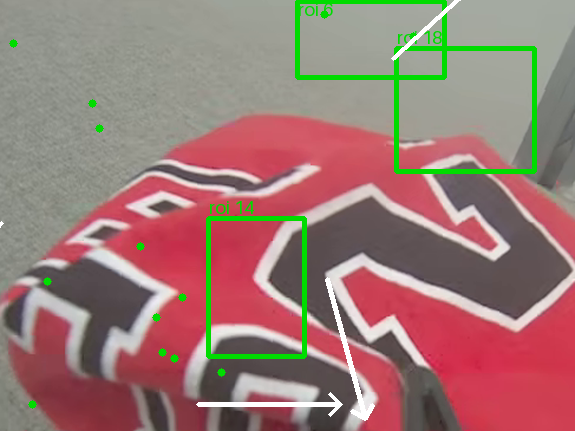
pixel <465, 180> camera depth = 15 centimeters
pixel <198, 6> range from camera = 45 centimeters
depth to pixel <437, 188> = 14 centimeters
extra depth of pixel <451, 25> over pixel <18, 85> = 35 centimeters
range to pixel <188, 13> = 43 centimeters
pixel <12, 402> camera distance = 17 centimeters
